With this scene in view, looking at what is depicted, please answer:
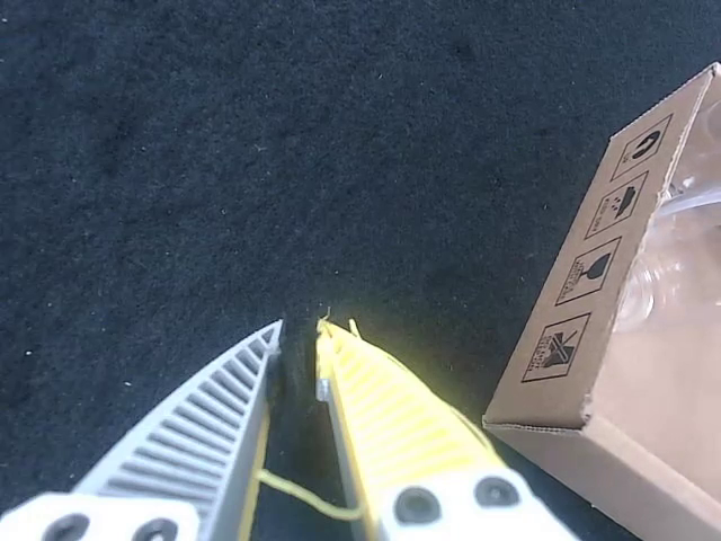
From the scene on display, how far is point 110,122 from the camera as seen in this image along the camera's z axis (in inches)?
6.88

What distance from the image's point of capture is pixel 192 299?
0.537ft

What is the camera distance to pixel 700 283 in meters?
0.225

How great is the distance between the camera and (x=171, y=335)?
0.159m

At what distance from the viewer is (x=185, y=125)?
0.597 ft

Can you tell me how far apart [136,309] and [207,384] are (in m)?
0.068

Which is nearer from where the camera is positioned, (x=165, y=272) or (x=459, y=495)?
(x=459, y=495)

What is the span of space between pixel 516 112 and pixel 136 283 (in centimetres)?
17.2

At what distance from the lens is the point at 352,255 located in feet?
0.605

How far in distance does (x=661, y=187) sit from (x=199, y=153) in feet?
0.508

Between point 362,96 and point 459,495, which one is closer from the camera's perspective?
point 459,495

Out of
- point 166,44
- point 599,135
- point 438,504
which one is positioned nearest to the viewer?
point 438,504

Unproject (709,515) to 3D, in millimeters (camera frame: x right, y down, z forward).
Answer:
(92, 64, 129)

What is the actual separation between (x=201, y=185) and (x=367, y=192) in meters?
0.061

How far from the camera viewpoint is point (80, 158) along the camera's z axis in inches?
6.62

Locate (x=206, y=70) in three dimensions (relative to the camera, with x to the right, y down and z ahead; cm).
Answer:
(-5.3, -7.2, 19.1)

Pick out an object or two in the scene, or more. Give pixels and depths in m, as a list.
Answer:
- box (575, 327): 0.162 m

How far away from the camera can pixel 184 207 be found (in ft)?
0.565
